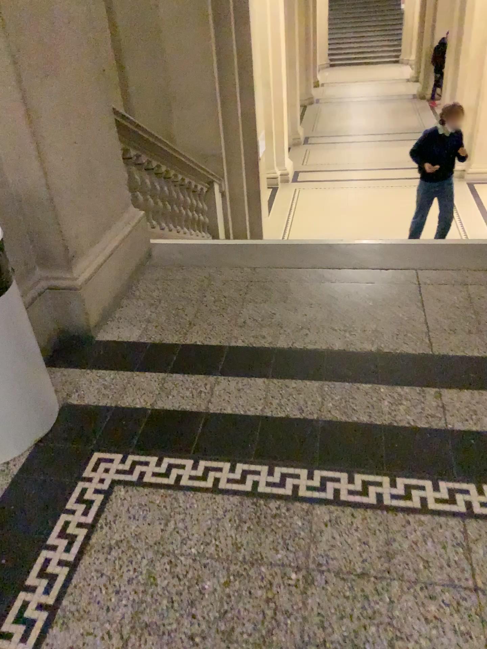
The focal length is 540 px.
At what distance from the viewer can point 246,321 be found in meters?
2.36

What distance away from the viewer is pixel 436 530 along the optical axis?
4.69ft

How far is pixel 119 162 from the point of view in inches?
105

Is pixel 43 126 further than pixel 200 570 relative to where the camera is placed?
Yes

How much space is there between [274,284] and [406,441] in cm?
114

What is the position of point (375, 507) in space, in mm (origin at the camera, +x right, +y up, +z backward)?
(372, -531, -1506)

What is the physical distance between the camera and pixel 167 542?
1462mm

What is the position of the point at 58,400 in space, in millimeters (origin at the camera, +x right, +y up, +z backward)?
(-687, -310, -2008)

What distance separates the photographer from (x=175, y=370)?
2.09 m

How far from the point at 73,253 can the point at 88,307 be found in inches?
10.1

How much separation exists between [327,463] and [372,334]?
726 mm

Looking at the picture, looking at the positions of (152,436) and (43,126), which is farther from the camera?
(43,126)

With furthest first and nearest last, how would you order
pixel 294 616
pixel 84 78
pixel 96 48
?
pixel 96 48 > pixel 84 78 > pixel 294 616

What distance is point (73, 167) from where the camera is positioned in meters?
2.19

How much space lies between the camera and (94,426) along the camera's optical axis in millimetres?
1876

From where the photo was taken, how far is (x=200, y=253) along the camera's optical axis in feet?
9.86

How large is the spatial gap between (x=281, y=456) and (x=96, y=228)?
136 cm

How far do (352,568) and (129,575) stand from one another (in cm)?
57

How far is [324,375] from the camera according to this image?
6.59ft

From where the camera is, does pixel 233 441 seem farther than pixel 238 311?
No

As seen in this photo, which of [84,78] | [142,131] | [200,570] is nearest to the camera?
[200,570]

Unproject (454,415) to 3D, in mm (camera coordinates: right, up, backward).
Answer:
(701, -326, -1783)

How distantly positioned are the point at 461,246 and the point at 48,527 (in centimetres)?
232
